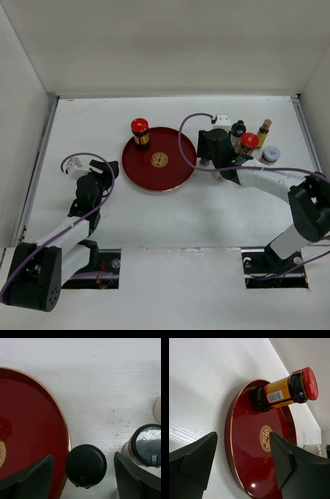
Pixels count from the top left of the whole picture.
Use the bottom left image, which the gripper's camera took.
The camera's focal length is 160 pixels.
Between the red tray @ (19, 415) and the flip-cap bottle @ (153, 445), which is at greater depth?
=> It would be the red tray.
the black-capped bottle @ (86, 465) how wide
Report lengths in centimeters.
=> Somewhere near 3.9cm.
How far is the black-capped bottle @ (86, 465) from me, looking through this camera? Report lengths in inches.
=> About 5.9in from the camera.
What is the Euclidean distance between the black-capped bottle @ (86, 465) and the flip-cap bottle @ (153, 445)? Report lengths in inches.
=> Close to 2.6in.
